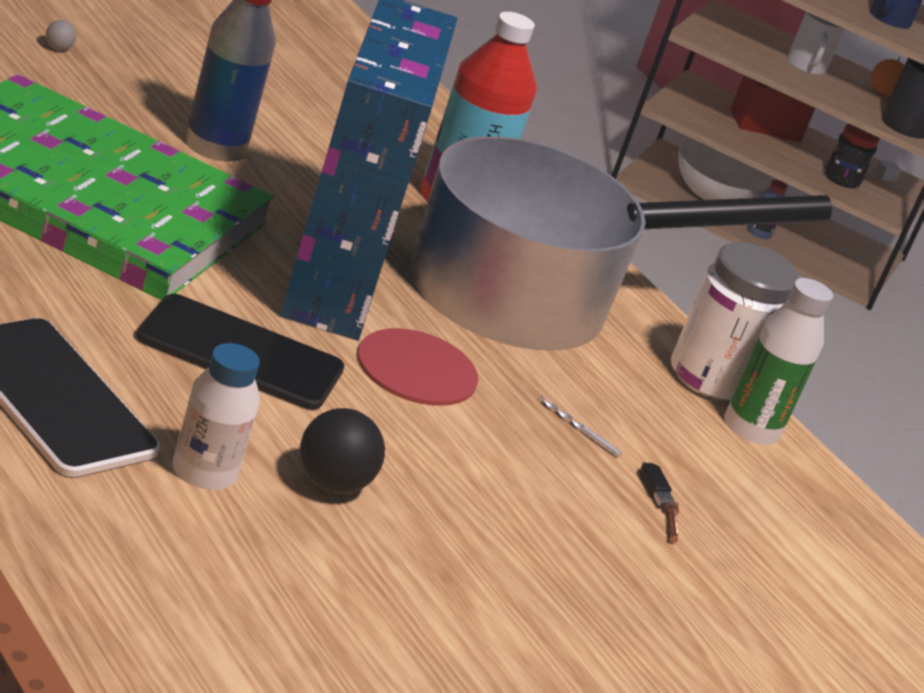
From where the picture was taken, the bottle near (780,365) is about 1.50 m away.
From where the picture was taken, the ball near (61,35) is about 1.73 m away.
Seen from the camera, the plug near (655,483) lies at a depth of 1.43 m.
Between pixel (877,249) and pixel (575,297), the one that lies farther from the camera is pixel (877,249).
